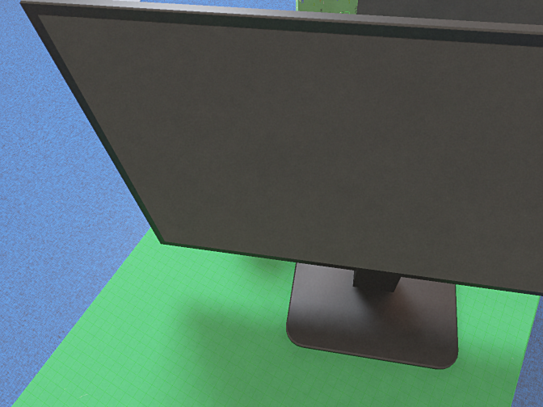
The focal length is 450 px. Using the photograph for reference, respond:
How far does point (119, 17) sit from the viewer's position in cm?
28.8

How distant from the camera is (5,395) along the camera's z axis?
1189 millimetres

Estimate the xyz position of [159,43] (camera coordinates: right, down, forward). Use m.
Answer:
(-0.074, -0.106, 0.300)

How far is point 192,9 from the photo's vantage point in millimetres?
277

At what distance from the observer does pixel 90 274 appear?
4.458 ft

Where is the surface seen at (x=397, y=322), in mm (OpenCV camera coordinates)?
(165, 156, 590)

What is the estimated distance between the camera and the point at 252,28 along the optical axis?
0.28 metres

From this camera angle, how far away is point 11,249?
1.42 metres

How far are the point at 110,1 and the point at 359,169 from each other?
0.22m

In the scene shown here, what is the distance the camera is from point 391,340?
22.78 inches

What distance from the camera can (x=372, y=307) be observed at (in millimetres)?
603

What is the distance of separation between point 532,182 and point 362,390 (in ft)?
1.10

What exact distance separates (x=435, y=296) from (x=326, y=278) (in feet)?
0.48

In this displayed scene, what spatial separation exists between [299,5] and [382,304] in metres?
0.48

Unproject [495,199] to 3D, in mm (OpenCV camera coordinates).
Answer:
(189, -4, 380)

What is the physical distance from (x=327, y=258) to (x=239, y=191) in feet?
0.51

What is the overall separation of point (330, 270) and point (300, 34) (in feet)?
1.36

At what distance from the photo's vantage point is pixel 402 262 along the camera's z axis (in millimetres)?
509

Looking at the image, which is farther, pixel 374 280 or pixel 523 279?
pixel 374 280
